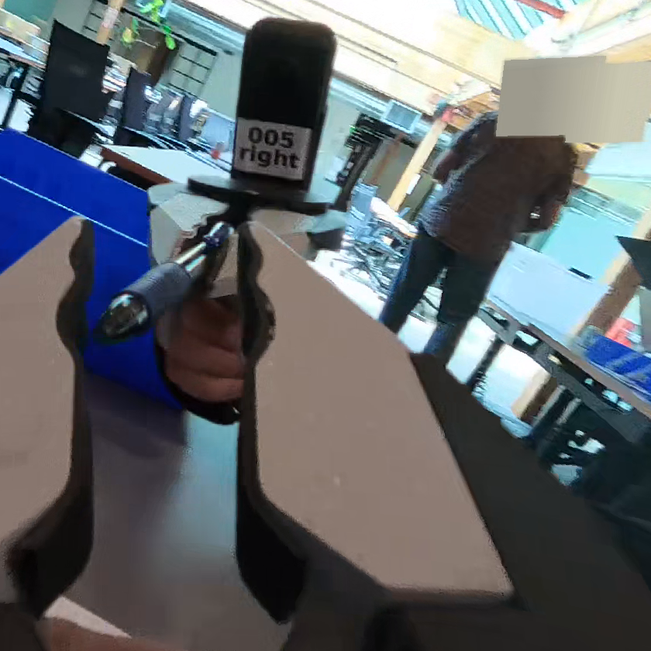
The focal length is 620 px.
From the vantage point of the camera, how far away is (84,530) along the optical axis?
0.074 metres

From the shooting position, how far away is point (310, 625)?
0.206ft

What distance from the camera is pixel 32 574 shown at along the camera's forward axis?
2.60 inches

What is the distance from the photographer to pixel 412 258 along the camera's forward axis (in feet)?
10.552

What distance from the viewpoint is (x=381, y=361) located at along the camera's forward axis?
98mm

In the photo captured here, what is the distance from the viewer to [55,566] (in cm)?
6.9

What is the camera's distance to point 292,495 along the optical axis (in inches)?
2.96

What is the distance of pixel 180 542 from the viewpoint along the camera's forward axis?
0.310m
